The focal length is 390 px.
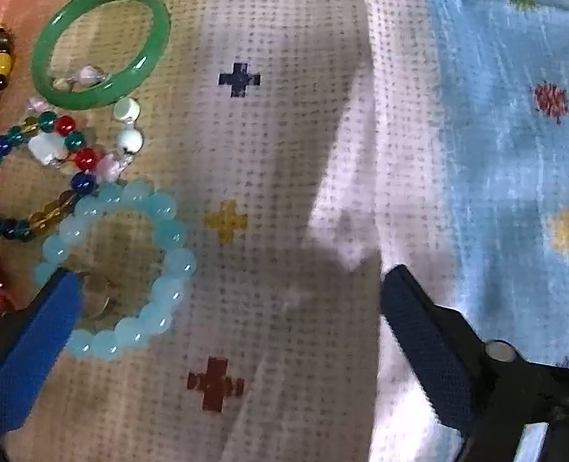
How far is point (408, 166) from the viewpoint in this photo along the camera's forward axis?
0.136 meters

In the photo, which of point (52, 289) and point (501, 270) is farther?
point (501, 270)

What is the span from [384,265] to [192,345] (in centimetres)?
7.0

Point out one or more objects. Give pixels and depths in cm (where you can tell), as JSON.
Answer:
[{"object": "striped cloth", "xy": [428, 73], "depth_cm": 14.1}, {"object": "green bangle", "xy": [101, 45]}]

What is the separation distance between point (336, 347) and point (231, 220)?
0.057 meters

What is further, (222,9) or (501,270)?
(222,9)

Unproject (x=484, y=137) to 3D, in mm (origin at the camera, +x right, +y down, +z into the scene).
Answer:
(80, -34, 136)

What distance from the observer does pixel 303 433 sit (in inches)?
4.58

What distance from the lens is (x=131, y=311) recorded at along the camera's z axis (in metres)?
0.132

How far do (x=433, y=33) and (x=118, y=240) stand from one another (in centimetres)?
15.6

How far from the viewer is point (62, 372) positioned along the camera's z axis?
127 millimetres

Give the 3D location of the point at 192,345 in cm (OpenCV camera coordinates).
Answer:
(-3.1, 4.0, 12.8)

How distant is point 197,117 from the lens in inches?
5.64

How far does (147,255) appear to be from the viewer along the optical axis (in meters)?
0.136

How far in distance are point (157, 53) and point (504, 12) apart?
0.168 meters

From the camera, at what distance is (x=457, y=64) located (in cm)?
14.1

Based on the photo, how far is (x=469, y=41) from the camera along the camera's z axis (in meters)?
0.143

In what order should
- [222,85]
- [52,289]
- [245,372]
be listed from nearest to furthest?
1. [52,289]
2. [245,372]
3. [222,85]
